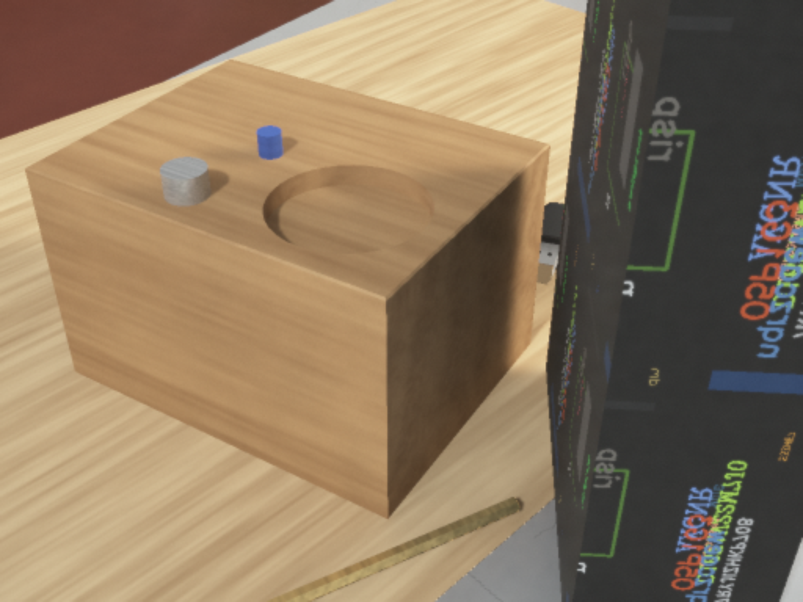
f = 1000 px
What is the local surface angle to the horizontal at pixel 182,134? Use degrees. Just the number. 0
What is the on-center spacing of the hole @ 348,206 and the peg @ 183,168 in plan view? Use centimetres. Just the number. 4
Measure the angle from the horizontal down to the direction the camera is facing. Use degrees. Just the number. 36
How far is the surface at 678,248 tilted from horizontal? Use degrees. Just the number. 90
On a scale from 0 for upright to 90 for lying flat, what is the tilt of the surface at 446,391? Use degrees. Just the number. 0
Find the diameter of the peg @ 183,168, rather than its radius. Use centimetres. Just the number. 1
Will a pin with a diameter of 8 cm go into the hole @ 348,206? No
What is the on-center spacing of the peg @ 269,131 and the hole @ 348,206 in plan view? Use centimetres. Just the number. 3
